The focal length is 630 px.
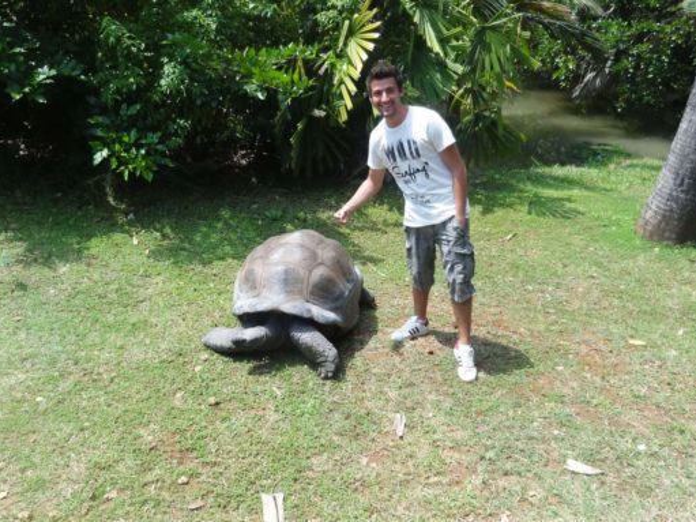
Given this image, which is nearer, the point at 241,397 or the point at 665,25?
the point at 241,397

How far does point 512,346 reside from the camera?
4.25 m

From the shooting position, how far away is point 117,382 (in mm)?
3744

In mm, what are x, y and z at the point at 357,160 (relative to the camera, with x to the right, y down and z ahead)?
(109, -1207, 7577)

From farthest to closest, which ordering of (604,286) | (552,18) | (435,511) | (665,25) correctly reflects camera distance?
(665,25) → (552,18) → (604,286) → (435,511)

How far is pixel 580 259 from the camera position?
5.65 metres

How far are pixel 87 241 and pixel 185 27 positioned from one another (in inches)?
87.5

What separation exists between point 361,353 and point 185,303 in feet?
4.70

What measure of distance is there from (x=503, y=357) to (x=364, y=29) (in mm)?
3663

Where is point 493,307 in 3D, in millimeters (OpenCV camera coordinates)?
(1088, 347, 4814)

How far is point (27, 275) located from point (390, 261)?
3.00 metres

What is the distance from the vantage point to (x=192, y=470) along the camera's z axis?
312 cm

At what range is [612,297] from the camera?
4.96 meters

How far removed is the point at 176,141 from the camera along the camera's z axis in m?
5.67

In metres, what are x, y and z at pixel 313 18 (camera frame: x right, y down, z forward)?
(-0.37, -2.59, 6.74)

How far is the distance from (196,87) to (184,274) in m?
1.84

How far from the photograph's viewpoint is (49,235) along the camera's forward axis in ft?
18.1

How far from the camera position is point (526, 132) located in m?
12.9

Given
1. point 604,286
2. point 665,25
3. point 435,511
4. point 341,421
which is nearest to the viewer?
point 435,511

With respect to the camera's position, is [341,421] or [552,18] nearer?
[341,421]

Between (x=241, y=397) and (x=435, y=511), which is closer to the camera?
(x=435, y=511)

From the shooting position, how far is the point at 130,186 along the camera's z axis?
6514 mm

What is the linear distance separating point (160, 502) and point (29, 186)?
458 centimetres
